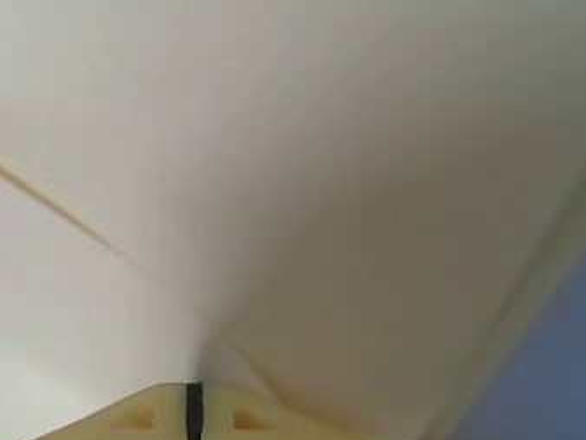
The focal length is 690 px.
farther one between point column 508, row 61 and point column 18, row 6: Point column 18, row 6
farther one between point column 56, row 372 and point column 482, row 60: Point column 56, row 372
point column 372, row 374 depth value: 8.5 cm
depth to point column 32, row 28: 9.0 cm
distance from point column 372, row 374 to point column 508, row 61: 3.9 cm
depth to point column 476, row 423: 8.2 cm
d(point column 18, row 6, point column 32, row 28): 0.4 cm
